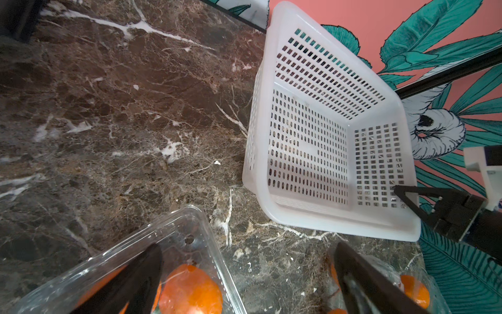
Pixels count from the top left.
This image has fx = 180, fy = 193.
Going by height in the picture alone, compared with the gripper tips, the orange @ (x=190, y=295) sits lower.
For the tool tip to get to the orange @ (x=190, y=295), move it 49 mm left, 89 mm down and 24 mm forward.
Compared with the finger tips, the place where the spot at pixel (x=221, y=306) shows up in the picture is lower.
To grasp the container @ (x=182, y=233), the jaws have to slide left.
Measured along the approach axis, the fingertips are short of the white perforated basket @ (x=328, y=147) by 288 mm.
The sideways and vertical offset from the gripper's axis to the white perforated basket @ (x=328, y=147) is 181 mm right and 79 mm down.
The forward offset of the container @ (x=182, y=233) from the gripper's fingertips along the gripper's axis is 87 mm.
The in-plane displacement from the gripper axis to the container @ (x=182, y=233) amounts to 78 mm left and 91 mm down.
